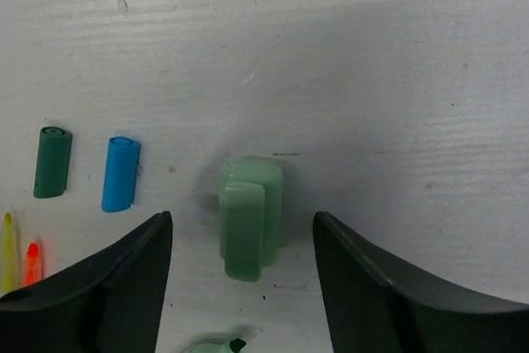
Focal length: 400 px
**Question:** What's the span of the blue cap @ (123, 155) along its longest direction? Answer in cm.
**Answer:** About 3.2 centimetres.

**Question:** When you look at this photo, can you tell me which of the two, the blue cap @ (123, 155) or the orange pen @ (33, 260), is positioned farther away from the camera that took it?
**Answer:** The orange pen.

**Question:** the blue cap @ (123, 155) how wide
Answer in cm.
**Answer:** About 1.3 centimetres.

